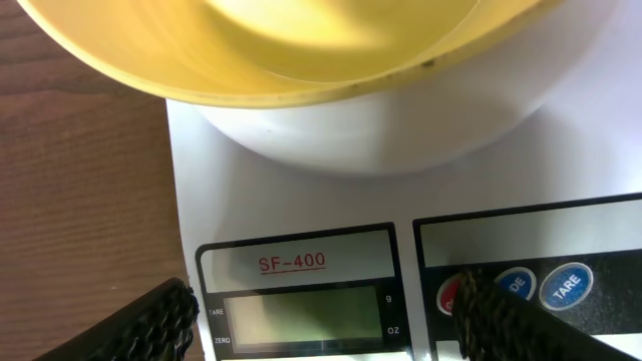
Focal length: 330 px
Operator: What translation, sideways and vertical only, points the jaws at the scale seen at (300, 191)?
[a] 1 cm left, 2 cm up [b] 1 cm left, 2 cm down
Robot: a
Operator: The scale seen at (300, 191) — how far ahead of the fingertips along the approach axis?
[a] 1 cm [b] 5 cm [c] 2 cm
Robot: c
